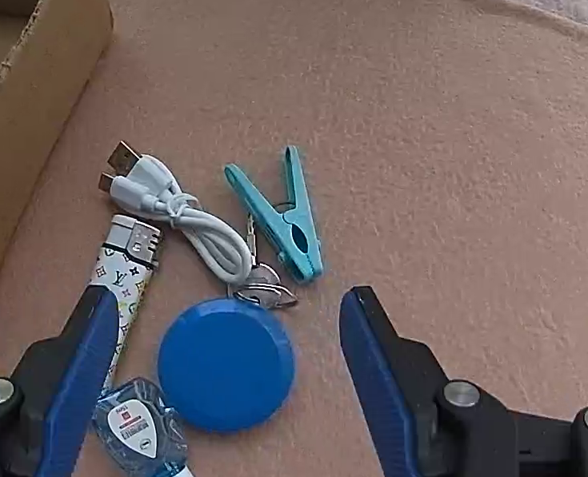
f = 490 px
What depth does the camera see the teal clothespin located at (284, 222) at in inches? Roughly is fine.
7 inches

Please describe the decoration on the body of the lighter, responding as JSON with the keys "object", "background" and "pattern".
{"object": "lighter", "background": "white", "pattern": "small multicoloured monogram letters and motifs"}

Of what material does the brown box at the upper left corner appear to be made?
The box appears to be made of corrugated cardboard.

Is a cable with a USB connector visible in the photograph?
Yes, one is visible.

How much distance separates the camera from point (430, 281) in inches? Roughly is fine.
7 inches

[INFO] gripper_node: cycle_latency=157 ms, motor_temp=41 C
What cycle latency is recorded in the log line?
157 ms

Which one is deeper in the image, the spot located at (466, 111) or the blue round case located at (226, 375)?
The spot located at (466, 111)

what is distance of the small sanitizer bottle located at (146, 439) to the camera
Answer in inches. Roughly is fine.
6 inches

